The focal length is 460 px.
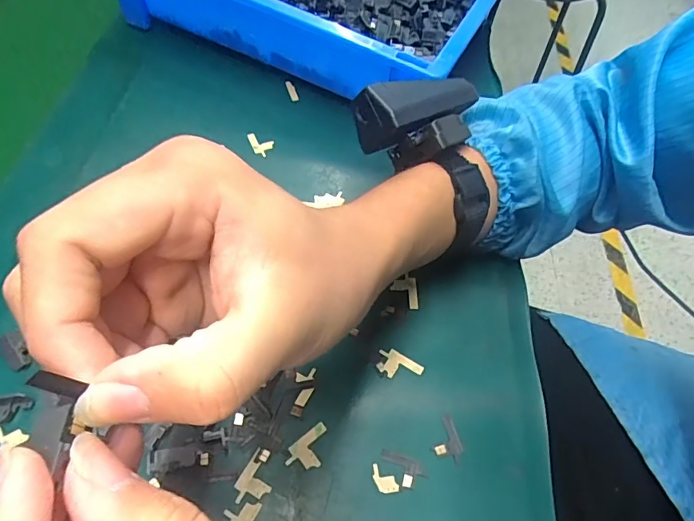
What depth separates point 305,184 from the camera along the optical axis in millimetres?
343

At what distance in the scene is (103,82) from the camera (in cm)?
38.3

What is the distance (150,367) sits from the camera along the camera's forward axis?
0.12 metres

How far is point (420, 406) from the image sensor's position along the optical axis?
0.26 metres

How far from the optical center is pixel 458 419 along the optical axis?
0.26 meters

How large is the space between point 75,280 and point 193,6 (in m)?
0.33

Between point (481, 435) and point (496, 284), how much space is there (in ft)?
0.33

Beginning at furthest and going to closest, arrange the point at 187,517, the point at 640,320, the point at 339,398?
1. the point at 640,320
2. the point at 339,398
3. the point at 187,517

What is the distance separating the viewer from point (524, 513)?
23.8 cm

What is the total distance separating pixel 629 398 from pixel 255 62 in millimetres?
432

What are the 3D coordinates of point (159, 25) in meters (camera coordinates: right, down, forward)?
(-0.167, -0.209, 0.413)

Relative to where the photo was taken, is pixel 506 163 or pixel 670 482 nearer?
pixel 506 163

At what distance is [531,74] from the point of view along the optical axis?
1.81m

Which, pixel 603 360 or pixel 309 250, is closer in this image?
pixel 309 250

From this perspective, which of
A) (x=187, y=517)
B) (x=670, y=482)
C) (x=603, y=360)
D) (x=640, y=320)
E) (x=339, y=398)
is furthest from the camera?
(x=640, y=320)

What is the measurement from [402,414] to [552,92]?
0.22 metres

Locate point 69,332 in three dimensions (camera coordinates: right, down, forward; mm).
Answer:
(-72, 19, 121)

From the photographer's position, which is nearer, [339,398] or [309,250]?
[309,250]

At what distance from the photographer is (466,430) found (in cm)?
25.7

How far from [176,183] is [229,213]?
0.02 metres

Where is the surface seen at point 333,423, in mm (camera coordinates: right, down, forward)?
(-7, 89, 254)

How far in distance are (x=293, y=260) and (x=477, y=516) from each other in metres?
0.17

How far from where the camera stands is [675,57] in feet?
0.94
